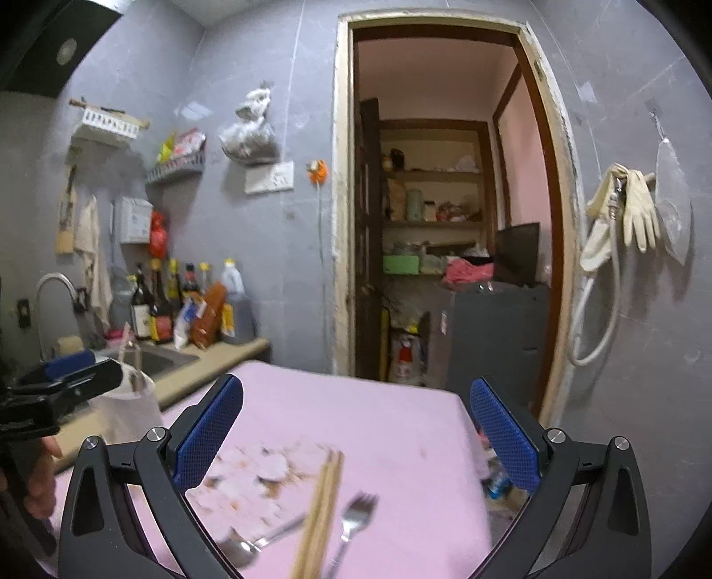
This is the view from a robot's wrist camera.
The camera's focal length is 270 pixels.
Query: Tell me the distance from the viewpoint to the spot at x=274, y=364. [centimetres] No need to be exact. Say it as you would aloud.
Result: eighty-five centimetres
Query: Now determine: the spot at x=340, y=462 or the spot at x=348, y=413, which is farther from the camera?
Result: the spot at x=348, y=413
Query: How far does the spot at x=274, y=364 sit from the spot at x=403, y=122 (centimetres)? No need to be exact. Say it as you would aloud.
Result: one hundred ninety-four centimetres
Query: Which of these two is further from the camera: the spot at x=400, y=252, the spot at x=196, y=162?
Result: the spot at x=400, y=252
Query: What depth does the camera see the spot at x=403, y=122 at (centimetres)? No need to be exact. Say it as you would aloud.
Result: one hundred seventy-nine centimetres
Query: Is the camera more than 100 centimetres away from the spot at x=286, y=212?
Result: nope
